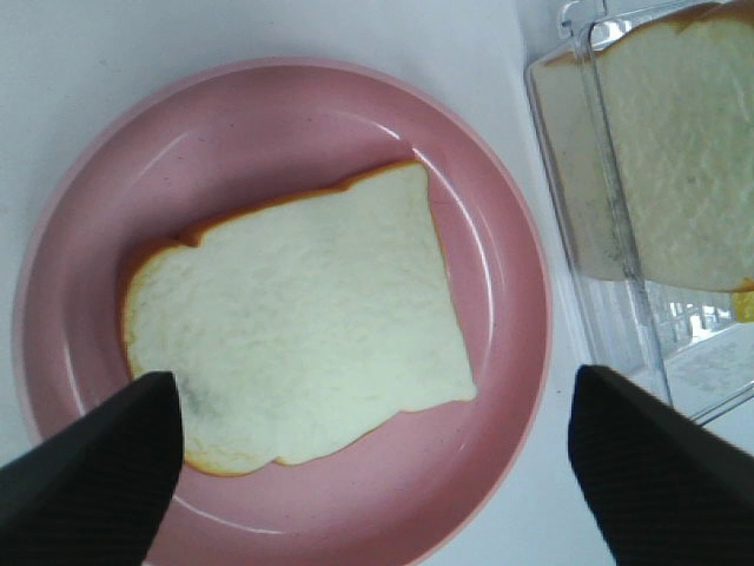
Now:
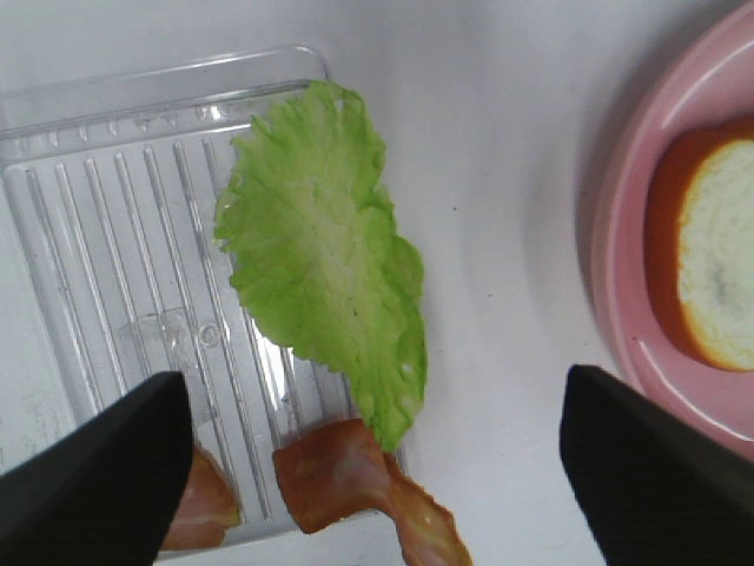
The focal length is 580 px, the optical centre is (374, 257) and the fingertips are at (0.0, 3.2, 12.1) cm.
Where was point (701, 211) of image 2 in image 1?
[145, 327]
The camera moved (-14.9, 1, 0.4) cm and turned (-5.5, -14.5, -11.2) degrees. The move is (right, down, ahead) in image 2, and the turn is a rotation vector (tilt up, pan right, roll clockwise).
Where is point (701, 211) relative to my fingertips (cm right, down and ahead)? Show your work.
In image 1: (145, 327)
Lens distortion: small
Without the rotation = (145, 327) rotated by (5.5, 14.5, 11.2) degrees = (299, 239)
Disparity in x = 299 - 701 = -402 px
Pixels from centre = 299 - 374 = -75 px
Depth = (focal length * move right - pixels from centre * move ahead) / disparity = (580 * (-14.9) - (-75) * 0.4) / (-402) = (-8642 - (-30)) / (-402) = -8612 / (-402) = 21.4 cm
Right of the camera: about 11.9 cm
Down from the camera: about -1.7 cm
Offset = (right, down, depth) - fingertips = (11.9, -1.7, 21.4) - (0.0, 3.2, 12.1) = (11.9, -4.9, 9.3) cm
Between the fingers? no
